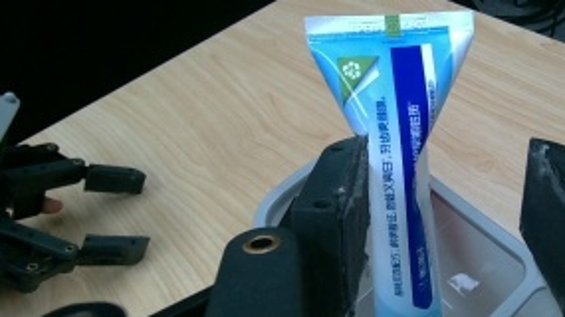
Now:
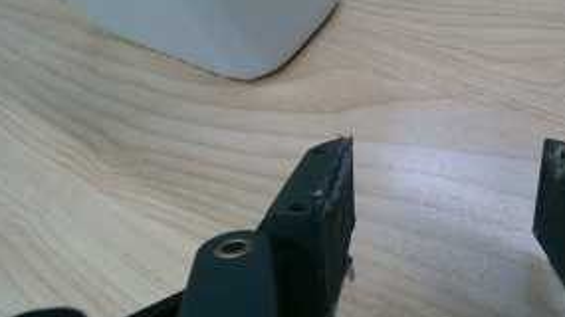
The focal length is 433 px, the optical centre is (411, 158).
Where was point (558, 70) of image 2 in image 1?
out of view
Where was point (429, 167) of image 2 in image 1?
out of view
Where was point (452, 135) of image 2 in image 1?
out of view
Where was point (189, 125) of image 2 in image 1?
out of view
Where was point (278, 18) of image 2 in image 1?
out of view
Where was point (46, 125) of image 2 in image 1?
out of view
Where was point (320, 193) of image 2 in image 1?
on the gripper
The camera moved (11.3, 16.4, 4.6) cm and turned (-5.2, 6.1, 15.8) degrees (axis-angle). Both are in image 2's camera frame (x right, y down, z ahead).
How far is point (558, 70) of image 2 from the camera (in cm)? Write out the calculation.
Match in image 1: out of view, so can't triangulate
Estimated depth ~ 15.7 cm
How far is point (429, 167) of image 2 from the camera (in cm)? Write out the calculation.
Match in image 1: out of view, so can't triangulate
Estimated depth ~ 14.5 cm
